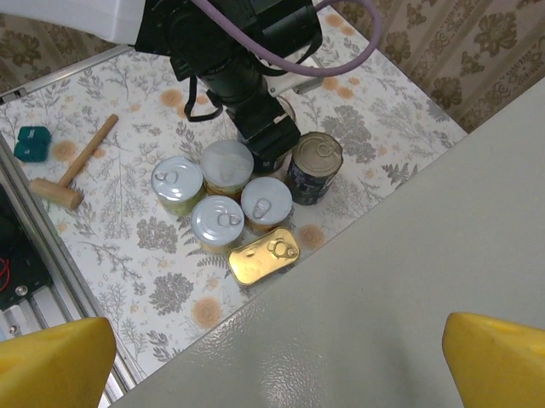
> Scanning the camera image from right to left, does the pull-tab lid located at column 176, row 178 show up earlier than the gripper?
No.
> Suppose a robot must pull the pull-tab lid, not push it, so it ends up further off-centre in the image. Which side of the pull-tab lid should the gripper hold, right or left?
Left.
